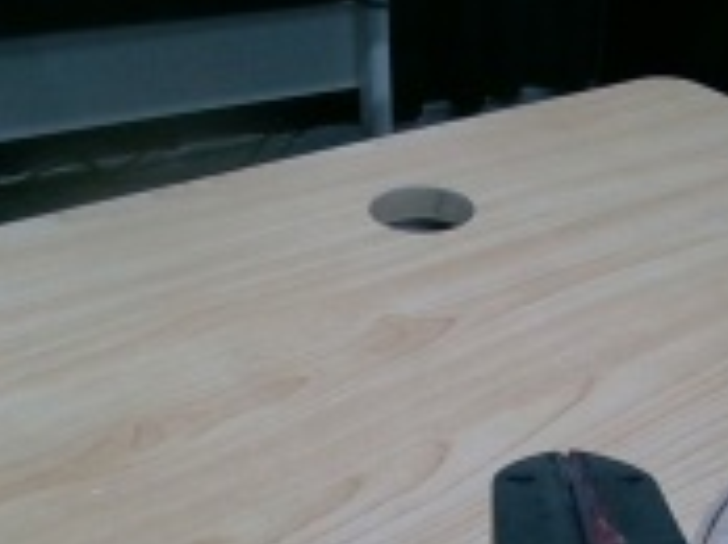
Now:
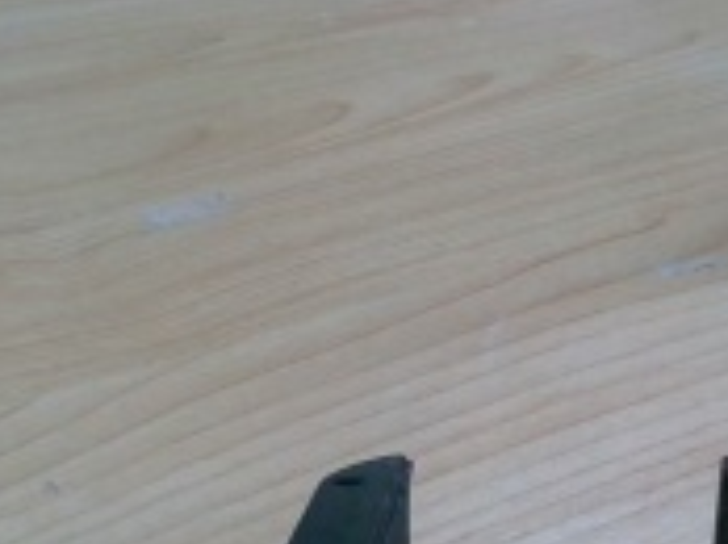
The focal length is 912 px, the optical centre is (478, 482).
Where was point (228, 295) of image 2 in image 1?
out of view
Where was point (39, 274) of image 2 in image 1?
out of view
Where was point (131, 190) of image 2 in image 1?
out of view
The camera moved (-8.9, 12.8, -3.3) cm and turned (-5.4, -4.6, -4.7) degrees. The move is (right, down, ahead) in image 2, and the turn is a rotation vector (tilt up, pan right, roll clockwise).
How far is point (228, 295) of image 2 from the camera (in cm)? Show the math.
Same point in image 1: out of view, so can't triangulate
Estimated depth: about 20.6 cm
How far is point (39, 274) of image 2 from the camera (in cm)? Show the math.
Same point in image 1: out of view, so can't triangulate
Estimated depth: about 20.8 cm
